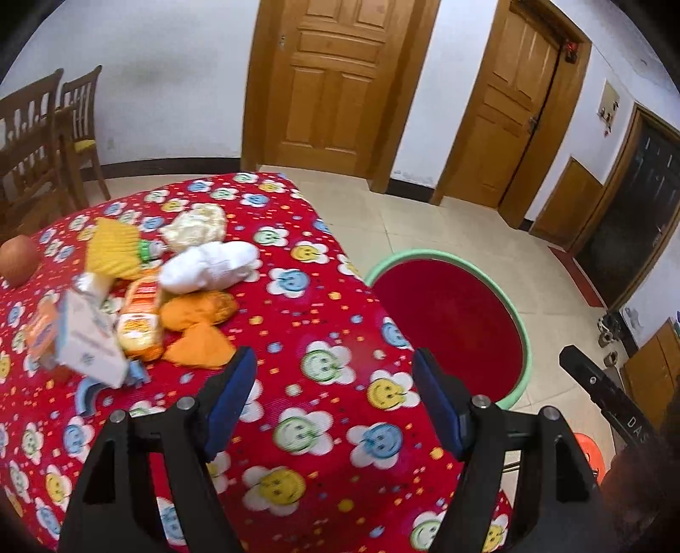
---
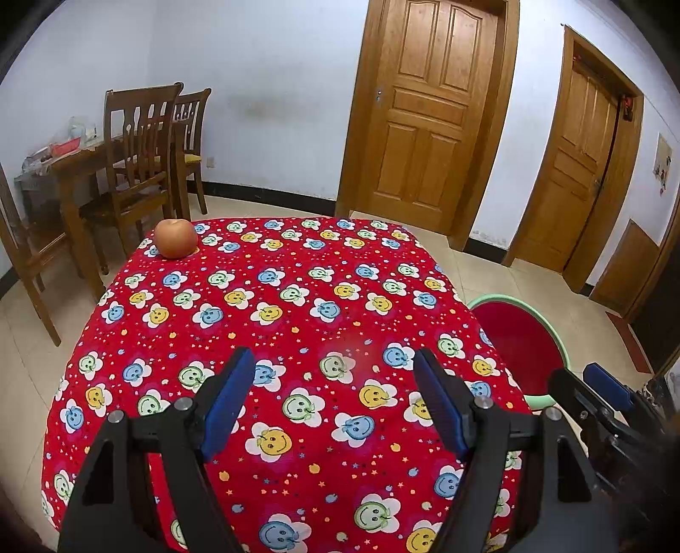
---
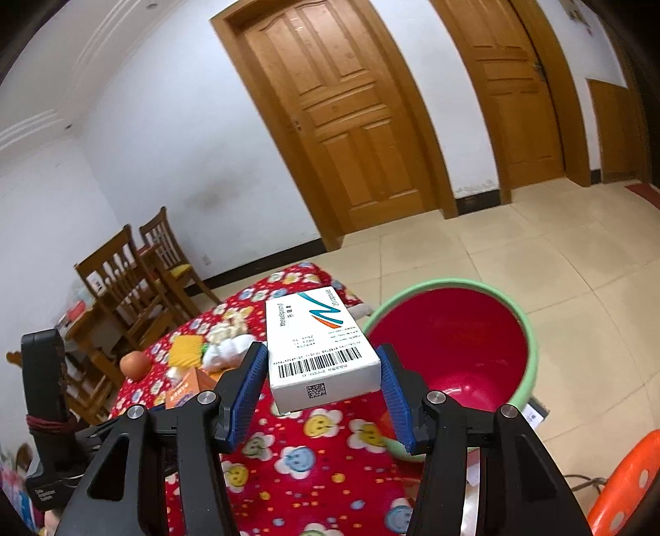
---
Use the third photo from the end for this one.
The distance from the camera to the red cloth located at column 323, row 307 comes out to 8.9 inches.
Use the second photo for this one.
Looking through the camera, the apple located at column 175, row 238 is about 13.7 inches away.
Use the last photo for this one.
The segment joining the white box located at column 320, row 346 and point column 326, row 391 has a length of 0.9 inches.
